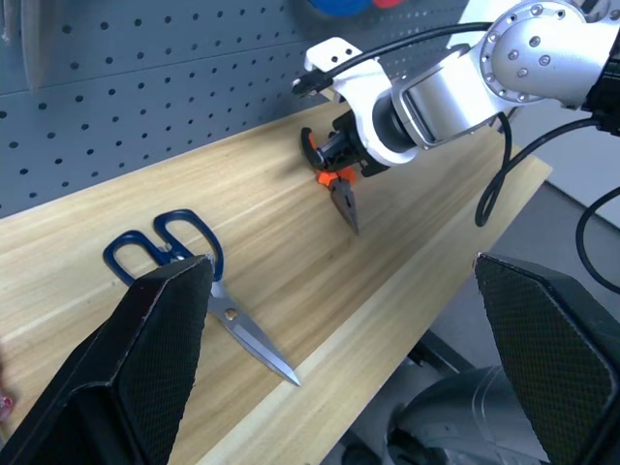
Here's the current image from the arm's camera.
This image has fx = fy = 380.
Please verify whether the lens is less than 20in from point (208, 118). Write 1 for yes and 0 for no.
1
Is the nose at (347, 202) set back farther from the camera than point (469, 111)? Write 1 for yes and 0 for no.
1
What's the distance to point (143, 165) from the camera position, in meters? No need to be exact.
0.37
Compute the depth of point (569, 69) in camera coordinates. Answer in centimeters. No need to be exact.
22
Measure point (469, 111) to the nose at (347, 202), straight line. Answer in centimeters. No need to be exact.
16
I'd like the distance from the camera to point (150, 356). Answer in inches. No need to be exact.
3
